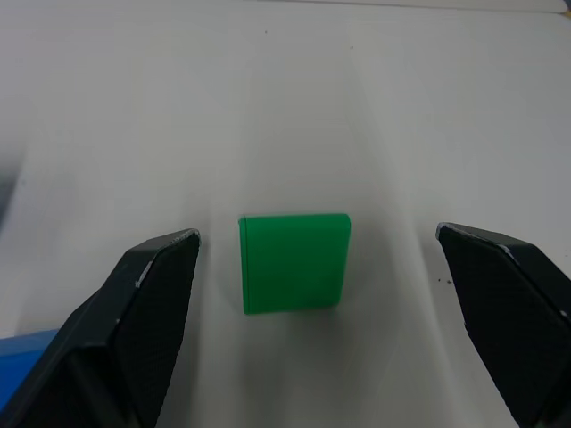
Input: How wide should I open the fingers to get around the green block seen at (294, 261) in centimetres? A rough figure will do.
Output: Close to 3 centimeters.
